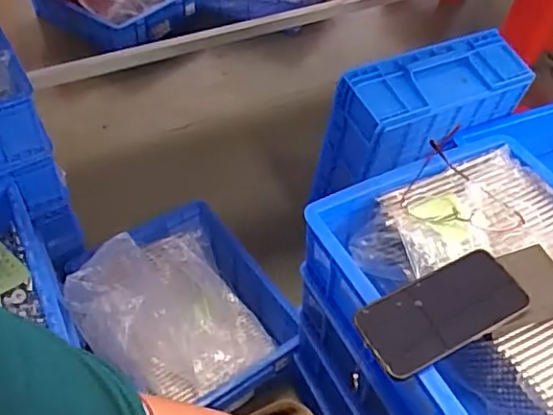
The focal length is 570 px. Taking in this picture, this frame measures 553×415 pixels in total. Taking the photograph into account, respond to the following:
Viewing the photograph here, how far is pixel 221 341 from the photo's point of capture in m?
0.869

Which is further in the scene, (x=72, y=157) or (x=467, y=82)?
(x=72, y=157)

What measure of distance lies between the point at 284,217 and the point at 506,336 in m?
0.758

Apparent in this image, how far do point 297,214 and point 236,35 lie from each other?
0.495 metres

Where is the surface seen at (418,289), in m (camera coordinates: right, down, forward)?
(0.138, 0.080, 0.559)

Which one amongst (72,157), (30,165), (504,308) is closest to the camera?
(504,308)

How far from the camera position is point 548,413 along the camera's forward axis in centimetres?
51.9

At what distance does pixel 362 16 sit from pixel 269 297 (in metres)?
1.026

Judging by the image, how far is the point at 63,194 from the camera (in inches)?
34.90

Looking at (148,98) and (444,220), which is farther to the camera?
(148,98)

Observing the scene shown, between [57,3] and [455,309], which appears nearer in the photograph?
[455,309]

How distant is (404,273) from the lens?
2.105 ft

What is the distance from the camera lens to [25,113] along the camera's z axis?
763mm

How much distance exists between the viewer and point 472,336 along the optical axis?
1.724ft

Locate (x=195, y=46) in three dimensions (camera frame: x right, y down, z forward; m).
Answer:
(-0.195, -0.386, 1.375)

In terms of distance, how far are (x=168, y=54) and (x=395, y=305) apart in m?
0.978

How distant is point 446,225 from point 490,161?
0.411ft

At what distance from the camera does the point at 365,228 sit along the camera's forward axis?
2.181 feet

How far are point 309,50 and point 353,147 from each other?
3.313ft

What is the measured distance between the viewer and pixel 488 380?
0.578 metres

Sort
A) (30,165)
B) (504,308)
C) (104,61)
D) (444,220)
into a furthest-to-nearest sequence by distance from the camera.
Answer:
(104,61), (30,165), (444,220), (504,308)

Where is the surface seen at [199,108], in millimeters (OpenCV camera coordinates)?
(-201, -259, 1496)

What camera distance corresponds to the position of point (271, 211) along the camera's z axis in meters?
1.310
